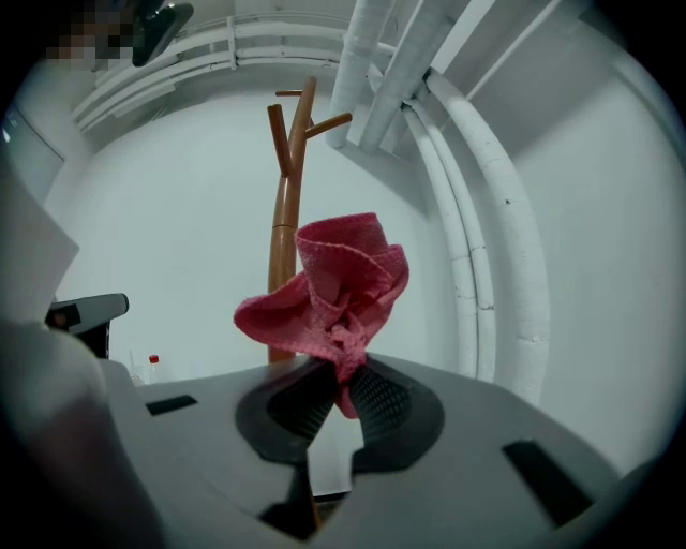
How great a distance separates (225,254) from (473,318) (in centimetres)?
84.4

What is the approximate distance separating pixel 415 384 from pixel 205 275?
28.00 inches

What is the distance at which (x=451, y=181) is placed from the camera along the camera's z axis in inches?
16.05

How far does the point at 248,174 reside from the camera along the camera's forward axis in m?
0.626

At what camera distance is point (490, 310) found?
0.309 meters

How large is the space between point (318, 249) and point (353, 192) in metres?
0.740

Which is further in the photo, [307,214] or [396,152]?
[396,152]

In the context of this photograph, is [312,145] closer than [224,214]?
No

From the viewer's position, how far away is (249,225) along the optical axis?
58.7 centimetres

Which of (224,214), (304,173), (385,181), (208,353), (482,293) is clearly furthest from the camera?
(385,181)

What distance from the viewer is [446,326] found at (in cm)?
68.5

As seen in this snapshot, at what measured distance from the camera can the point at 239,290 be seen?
533 millimetres

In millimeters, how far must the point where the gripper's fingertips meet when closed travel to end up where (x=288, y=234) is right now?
132

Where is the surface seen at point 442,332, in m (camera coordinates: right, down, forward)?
(0.496, 0.303, 0.694)

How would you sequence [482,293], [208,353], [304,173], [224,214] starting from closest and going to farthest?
[482,293], [208,353], [224,214], [304,173]

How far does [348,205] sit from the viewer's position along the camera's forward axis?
2.333 ft

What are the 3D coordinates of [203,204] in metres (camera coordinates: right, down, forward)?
(-0.612, -0.298, 0.550)

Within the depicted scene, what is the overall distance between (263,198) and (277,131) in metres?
0.563

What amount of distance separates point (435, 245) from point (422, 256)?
0.111 metres

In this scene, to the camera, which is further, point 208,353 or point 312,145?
point 312,145

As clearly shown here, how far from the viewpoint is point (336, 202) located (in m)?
0.699

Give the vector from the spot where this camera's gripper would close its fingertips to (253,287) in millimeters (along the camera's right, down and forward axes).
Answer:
(-318, 7, 441)

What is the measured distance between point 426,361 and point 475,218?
0.638 metres

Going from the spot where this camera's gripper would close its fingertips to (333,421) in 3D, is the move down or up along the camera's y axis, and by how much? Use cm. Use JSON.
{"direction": "down", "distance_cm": 49.0}

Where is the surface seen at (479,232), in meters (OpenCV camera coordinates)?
(0.368, -0.106, 0.347)

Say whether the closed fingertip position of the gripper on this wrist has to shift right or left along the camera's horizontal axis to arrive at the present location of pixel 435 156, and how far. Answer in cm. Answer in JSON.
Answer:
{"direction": "right", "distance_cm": 33.8}

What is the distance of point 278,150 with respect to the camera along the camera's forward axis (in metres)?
0.164
